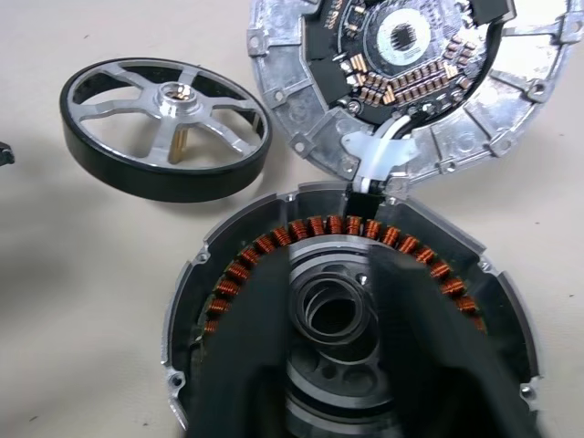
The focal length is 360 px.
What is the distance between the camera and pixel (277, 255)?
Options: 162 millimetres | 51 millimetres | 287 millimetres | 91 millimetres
91 millimetres
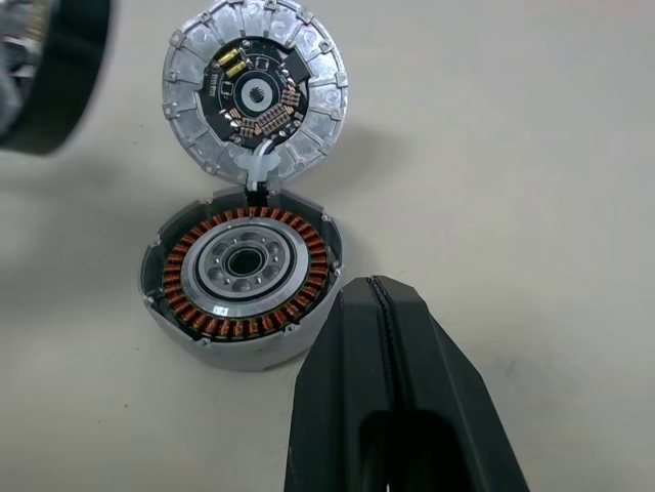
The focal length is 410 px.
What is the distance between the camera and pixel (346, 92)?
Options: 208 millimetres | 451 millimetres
208 millimetres
